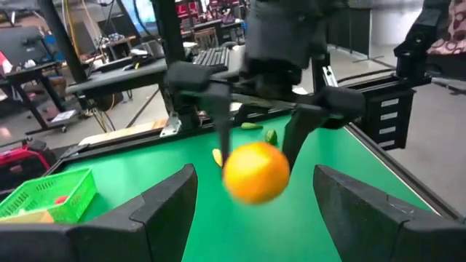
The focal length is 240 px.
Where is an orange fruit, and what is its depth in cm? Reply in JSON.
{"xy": [256, 168], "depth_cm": 19.0}
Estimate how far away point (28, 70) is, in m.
3.109
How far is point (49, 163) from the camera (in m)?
2.348
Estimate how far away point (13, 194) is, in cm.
45.5
